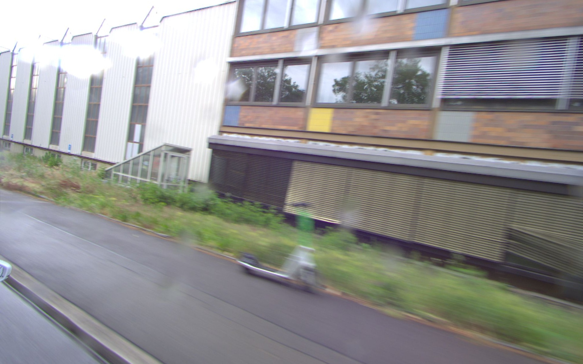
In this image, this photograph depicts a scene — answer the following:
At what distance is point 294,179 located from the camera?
39.9 ft

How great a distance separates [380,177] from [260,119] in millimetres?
6355

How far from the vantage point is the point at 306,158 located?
11.9m

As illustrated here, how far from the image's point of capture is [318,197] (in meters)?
11.6

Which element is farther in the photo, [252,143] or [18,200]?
[252,143]

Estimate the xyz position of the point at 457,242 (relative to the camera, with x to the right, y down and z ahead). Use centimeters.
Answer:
(503, 154, 915)

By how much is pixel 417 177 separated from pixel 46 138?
1200 inches

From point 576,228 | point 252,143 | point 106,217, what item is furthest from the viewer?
point 252,143

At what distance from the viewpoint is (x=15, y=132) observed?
29.9 meters

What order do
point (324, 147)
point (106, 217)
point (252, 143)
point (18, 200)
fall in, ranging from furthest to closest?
point (252, 143) → point (324, 147) → point (18, 200) → point (106, 217)

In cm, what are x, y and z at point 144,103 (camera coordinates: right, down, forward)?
(-935, -527, 1887)

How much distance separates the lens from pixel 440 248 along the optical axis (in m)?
9.39

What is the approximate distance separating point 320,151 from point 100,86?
62.6 feet

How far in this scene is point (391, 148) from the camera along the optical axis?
1087 cm

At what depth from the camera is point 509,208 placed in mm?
8496

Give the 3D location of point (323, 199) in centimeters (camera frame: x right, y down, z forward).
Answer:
(118, 35, 1148)

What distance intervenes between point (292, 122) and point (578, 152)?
9.42 meters

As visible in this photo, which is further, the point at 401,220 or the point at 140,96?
the point at 140,96

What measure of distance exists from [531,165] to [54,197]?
14.3 m

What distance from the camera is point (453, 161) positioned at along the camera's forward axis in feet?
30.2

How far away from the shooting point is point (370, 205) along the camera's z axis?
417 inches

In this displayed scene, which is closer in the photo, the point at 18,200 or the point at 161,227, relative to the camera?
the point at 161,227

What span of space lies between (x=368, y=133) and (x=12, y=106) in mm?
37572
